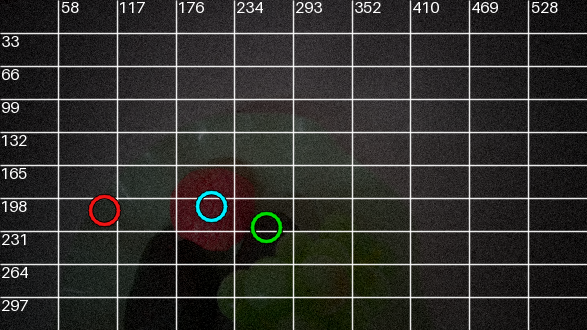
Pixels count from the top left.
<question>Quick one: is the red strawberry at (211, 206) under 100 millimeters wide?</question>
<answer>Yes.</answer>
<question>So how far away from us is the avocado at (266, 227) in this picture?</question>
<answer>167 millimeters.</answer>
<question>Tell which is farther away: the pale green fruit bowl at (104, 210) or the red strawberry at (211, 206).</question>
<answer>The pale green fruit bowl.</answer>
